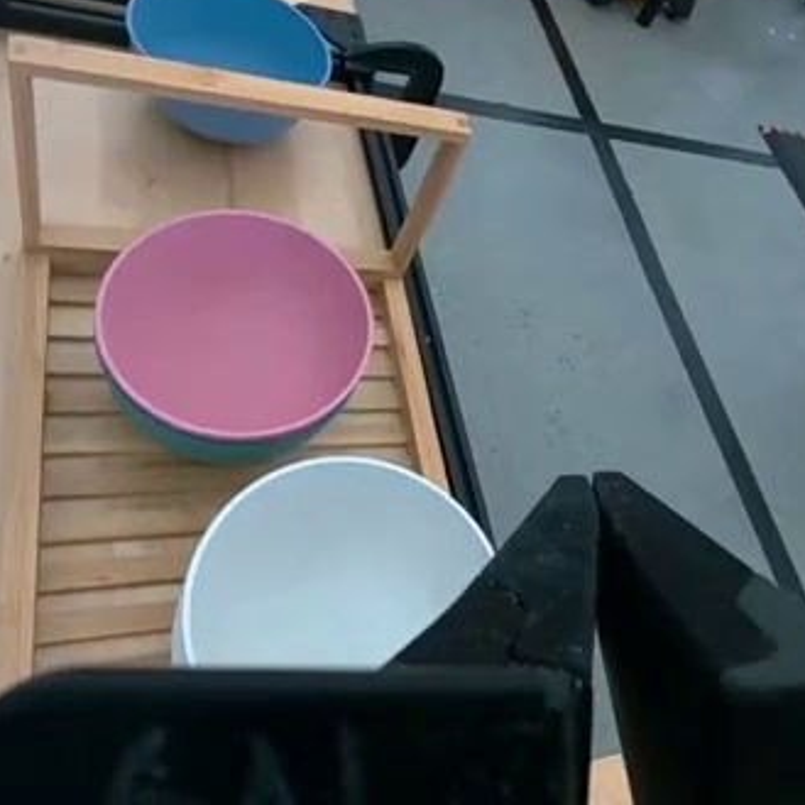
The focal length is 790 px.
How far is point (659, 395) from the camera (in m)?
1.879
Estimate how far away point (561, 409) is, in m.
1.729
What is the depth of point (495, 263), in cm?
189.9
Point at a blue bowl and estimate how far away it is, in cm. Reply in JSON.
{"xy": [206, 20], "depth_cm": 63.7}
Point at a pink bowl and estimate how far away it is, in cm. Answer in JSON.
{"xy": [236, 314], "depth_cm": 48.6}
